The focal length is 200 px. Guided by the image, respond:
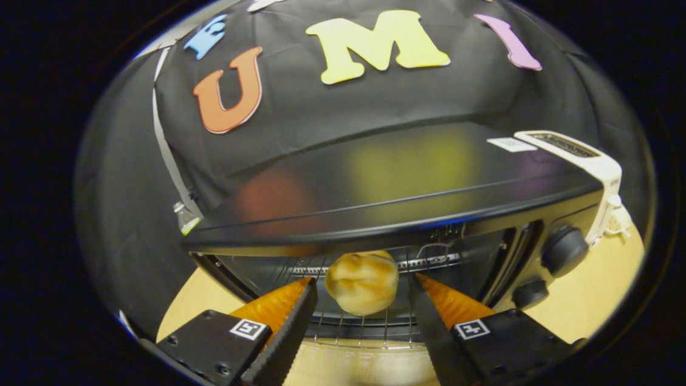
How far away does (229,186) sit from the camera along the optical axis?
1.911 ft

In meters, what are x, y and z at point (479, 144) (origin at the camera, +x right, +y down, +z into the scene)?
(0.114, -0.050, 0.132)

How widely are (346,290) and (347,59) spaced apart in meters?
0.553

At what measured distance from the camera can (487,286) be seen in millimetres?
99

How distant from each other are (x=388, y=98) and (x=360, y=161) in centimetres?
35.4

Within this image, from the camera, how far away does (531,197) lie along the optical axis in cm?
5.5

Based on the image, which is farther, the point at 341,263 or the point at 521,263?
the point at 341,263

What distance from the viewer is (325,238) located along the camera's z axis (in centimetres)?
8.2

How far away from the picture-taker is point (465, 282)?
0.151 meters

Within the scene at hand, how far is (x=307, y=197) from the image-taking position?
0.127 meters

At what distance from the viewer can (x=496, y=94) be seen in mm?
340

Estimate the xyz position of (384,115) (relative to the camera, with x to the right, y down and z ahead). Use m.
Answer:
(0.097, -0.218, 0.436)

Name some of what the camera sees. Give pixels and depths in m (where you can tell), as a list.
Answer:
- white slot toaster (584, 154)
- black toaster oven (396, 181): 0.110 m
- golden bread roll (361, 283): 0.130 m
- wire rack (366, 328)
- light wooden table (584, 292)
- lowered glass door (360, 369)

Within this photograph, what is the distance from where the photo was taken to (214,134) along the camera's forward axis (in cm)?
51.3

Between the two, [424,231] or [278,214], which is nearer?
[424,231]

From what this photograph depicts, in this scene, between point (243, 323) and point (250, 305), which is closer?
point (243, 323)

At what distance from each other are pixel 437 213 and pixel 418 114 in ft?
1.449

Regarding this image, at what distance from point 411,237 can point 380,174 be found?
0.209 feet
